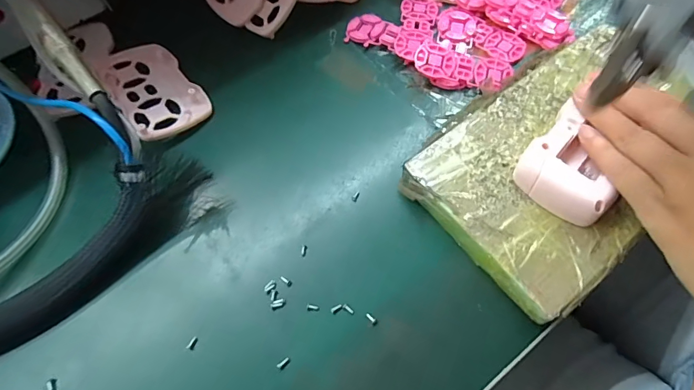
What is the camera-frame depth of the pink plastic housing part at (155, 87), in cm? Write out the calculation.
Opposite edges: (124, 50), (184, 131)
True size parallel to the image plane ~ 7.4 cm
Apparent size = sqrt((184 - 124)**2 + (131 - 50)**2) = 101 px
Focal length ~ 410 px
Distance = focal length * true size / apparent size = 410 * 7.4 / 101 = 30.0 cm
